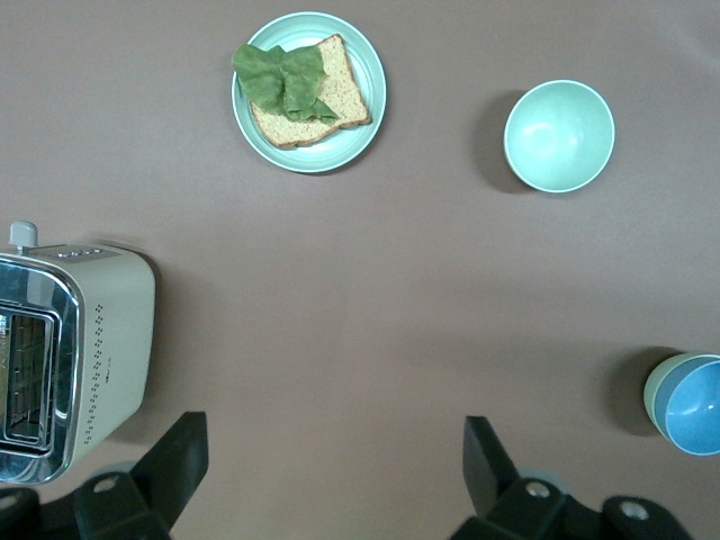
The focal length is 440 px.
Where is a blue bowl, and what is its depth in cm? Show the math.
Pixel: (686, 402)
Opposite edges: (685, 356), (685, 450)
Apparent span = 450 − 356 = 94 px
True span ≈ 12.5 cm
Distance = focal length × true span ÷ apparent span = 440 × 12.5 ÷ 94 = 58.5 cm
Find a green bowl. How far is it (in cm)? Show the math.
Pixel: (560, 126)
Opposite edges: (559, 80), (559, 191)
Apparent span = 191 − 80 = 111 px
True span ≈ 13.6 cm
Distance = focal length × true span ÷ apparent span = 440 × 13.6 ÷ 111 = 53.9 cm
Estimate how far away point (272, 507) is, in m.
0.666
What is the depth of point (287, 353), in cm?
63.3
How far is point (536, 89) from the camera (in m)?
0.532
